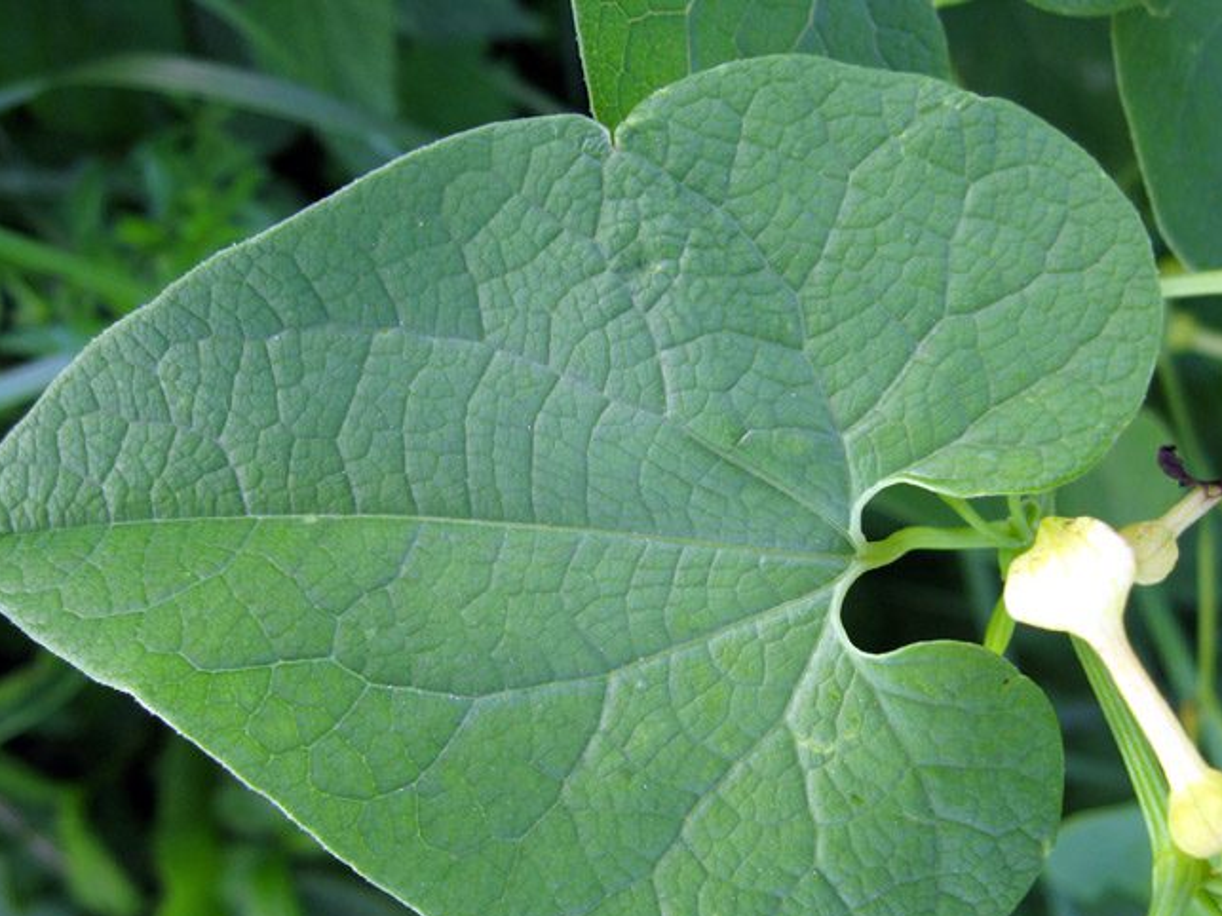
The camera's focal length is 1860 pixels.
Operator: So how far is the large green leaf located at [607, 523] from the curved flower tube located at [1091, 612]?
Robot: That's roughly 36 millimeters.
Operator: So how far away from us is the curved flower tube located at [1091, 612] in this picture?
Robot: Around 132 millimeters.
